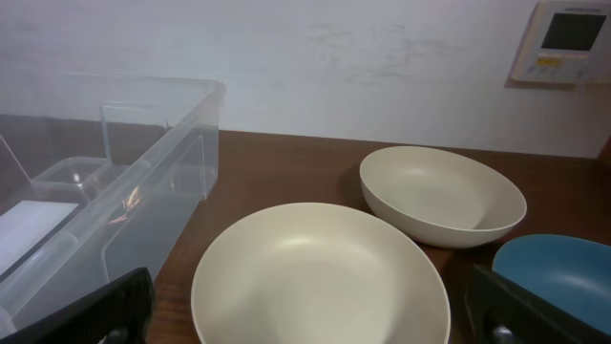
In the real scene, the spot at pixel (179,92) and the spot at pixel (293,208) are separated by 9 in, point to point.
The distance between the lens and the spot at pixel (166,272) is 12 in.
Measured in 3D, the distance from the spot at pixel (252,94) to the spot at pixel (569,97) is 23 in.
Relative to the camera, the spot at pixel (252,94) is deeper than the spot at pixel (293,208) by 10 in.
Of the spot at pixel (501,104) and the spot at pixel (279,267), the one farther from the camera is the spot at pixel (501,104).
